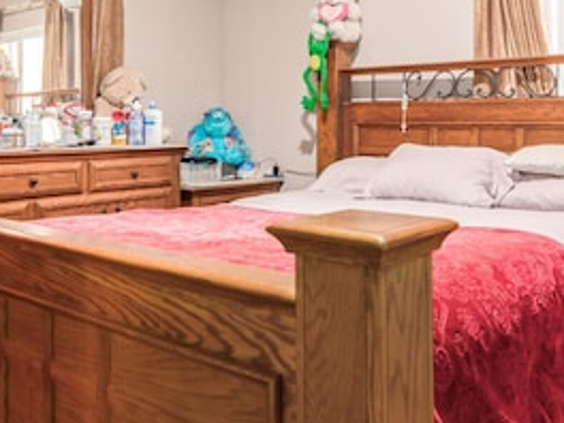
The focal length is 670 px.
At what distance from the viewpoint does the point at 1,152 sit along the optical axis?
9.18 ft

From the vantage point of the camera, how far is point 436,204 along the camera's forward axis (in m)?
2.71

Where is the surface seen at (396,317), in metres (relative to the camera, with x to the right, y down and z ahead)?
(0.15, 0.13, 0.87)

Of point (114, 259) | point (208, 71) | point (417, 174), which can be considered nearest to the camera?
point (114, 259)

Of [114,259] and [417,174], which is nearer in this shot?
[114,259]

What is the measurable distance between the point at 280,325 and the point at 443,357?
0.36 m

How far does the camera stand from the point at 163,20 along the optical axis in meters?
4.01

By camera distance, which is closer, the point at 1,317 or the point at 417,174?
the point at 1,317

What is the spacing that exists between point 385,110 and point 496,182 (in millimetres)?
876

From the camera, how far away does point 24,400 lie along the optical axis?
63.5 inches

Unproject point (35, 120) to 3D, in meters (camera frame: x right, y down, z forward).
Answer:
(-1.20, -0.45, 3.27)

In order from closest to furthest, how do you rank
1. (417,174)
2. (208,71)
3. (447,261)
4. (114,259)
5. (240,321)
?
(240,321) → (114,259) → (447,261) → (417,174) → (208,71)

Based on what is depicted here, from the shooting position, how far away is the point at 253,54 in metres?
4.22

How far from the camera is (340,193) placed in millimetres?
3118

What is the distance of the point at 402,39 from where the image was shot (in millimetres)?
3480

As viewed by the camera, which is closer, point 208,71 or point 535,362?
point 535,362

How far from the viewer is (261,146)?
425 centimetres

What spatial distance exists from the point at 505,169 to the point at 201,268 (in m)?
1.92

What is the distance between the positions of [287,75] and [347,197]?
134cm

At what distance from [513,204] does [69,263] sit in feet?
5.92

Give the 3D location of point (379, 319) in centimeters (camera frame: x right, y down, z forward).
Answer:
(12, 13, 85)

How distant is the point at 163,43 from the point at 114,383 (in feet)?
9.91

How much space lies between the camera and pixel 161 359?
4.12 ft
